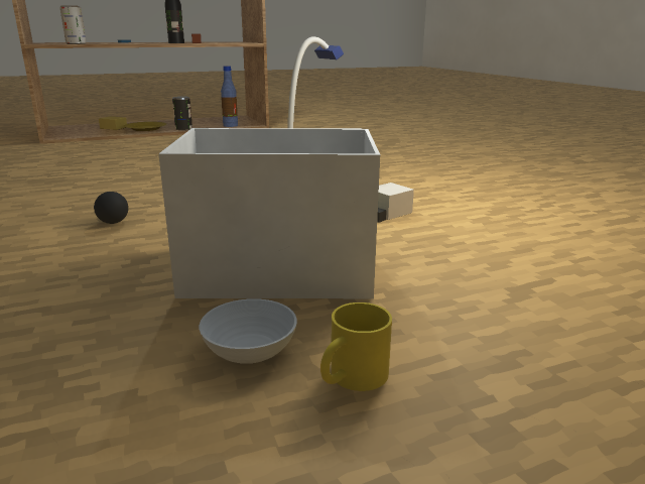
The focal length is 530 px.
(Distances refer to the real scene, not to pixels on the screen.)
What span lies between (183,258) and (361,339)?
1.075 ft

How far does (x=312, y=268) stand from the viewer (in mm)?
778

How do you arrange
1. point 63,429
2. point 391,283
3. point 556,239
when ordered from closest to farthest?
point 63,429, point 391,283, point 556,239

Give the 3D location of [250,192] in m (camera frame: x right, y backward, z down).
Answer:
(-0.100, -0.734, -0.069)

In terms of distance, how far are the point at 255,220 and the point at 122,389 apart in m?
0.283

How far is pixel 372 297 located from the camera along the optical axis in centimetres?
79.6

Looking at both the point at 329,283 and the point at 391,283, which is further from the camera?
the point at 391,283

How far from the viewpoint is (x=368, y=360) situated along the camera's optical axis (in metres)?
0.579

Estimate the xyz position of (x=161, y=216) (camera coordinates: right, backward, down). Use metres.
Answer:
(-0.348, -1.143, -0.056)

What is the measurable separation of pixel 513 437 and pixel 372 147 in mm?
426

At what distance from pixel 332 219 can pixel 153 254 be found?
37.9 cm

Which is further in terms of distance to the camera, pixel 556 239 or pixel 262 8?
pixel 262 8

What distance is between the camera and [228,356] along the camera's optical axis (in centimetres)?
60.9

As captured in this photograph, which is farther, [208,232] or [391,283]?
[391,283]

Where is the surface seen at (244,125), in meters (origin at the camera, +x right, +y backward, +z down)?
(-0.319, -2.155, -0.476)

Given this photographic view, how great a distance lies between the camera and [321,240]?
76.1cm

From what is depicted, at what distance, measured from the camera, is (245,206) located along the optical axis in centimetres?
74.1

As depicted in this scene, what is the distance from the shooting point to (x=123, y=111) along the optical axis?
2.583 metres

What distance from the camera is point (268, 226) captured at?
753mm

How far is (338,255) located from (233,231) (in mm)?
155

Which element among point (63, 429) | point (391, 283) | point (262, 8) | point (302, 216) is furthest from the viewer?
point (262, 8)

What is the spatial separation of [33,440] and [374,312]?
0.379 m

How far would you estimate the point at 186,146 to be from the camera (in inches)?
33.18
